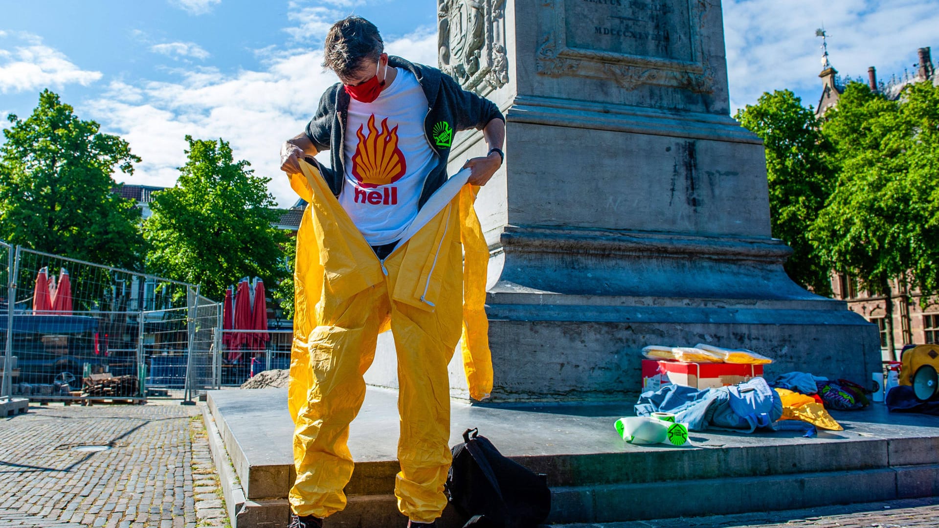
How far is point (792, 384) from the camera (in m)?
4.688
